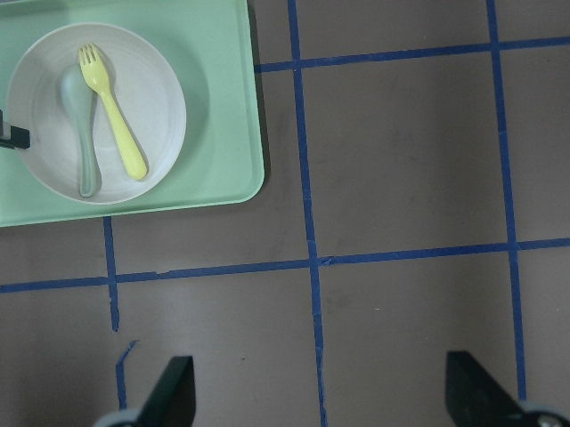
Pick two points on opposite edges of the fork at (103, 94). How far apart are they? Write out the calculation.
True size ~ 17.2 cm
Edges: (83, 46), (138, 179)
Size in the image = sqrt((138 - 83)**2 + (179 - 46)**2) = 144 px
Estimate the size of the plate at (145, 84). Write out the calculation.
True size ~ 20.7 cm
Edges: (96, 23), (96, 203)
Size in the image = 203 - 23 = 180 px
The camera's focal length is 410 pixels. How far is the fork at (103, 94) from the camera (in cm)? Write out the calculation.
Depth = focal length * true size / size in the image = 410 * 17.2 / 144 = 49.0 cm
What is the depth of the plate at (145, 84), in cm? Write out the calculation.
Depth = focal length * true size / size in the image = 410 * 20.7 / 180 = 47.1 cm
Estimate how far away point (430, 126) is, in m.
0.488
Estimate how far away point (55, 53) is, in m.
0.491
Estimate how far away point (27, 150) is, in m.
0.478
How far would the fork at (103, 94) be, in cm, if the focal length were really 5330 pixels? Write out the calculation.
Depth = focal length * true size / size in the image = 5330 * 17.2 / 144 = 636.6 cm
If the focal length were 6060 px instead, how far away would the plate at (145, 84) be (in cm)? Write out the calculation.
Depth = focal length * true size / size in the image = 6060 * 20.7 / 180 = 696.9 cm
